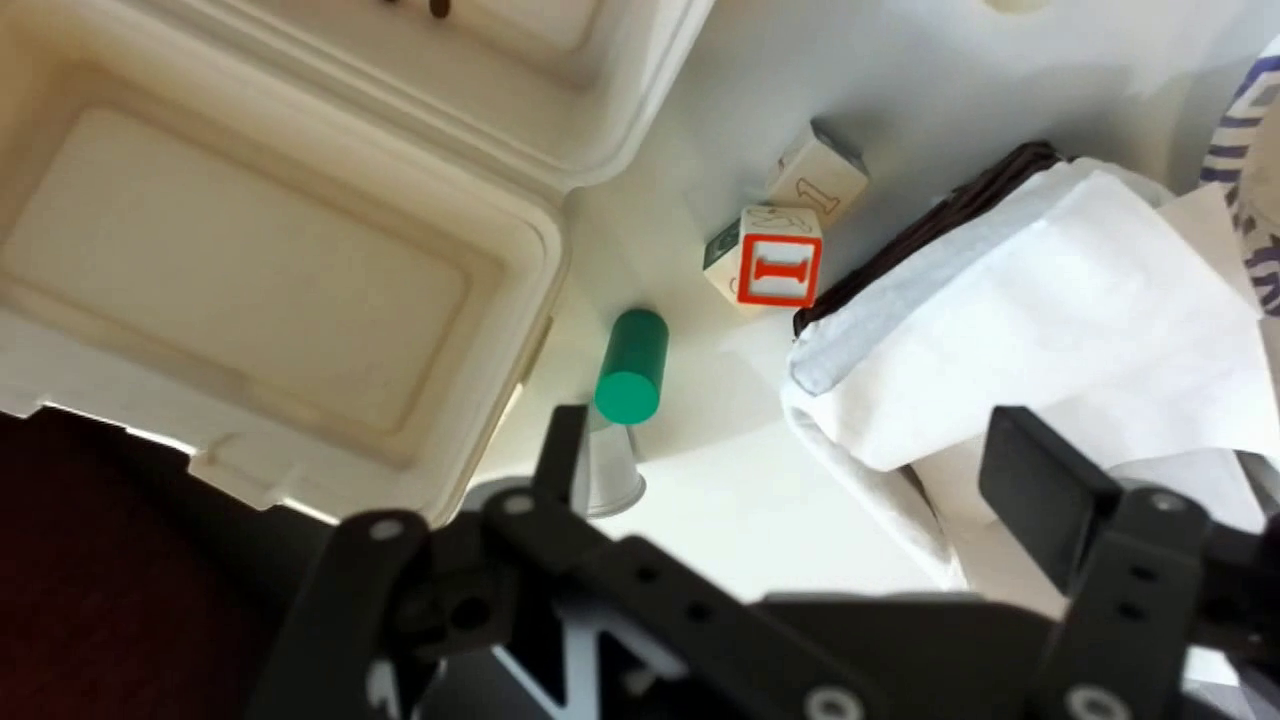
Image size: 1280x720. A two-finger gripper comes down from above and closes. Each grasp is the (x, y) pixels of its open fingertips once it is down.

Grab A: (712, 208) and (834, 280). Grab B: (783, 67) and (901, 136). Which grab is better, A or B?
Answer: A

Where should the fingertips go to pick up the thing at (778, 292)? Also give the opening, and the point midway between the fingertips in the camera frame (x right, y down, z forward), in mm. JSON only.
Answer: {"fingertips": [[726, 186], [846, 247]], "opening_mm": 56, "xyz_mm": [58, -59, 298]}

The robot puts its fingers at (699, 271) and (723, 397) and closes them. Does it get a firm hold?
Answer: No

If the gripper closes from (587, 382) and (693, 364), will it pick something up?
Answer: Yes

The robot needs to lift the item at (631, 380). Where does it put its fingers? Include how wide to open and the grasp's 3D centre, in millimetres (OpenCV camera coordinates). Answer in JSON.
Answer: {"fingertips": [[582, 351], [685, 373]], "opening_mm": 49, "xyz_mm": [-5, 0, 339]}

